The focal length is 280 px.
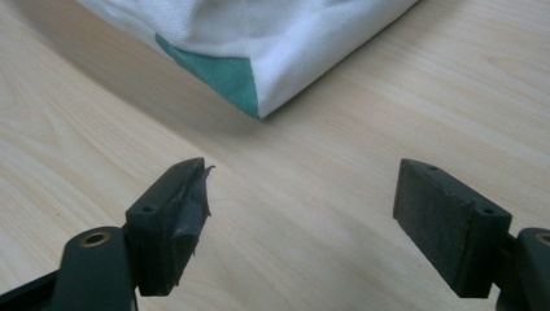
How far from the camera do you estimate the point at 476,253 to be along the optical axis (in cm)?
6.9

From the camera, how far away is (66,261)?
6.0cm

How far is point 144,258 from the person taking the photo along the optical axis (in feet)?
0.23

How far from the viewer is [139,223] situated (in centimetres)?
6.8

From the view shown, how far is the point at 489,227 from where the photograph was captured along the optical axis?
2.65 inches

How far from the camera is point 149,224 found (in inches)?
2.66

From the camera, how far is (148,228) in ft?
0.22

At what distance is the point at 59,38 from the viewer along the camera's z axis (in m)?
0.22
